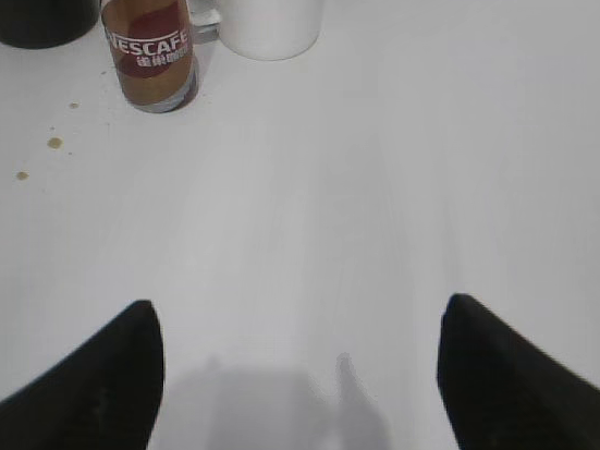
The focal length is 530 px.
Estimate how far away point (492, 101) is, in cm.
40.9
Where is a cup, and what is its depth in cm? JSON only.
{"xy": [266, 23], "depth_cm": 39.7}
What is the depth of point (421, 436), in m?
0.263
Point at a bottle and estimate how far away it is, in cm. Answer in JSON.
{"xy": [145, 17], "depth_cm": 33.1}
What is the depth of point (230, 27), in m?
0.412
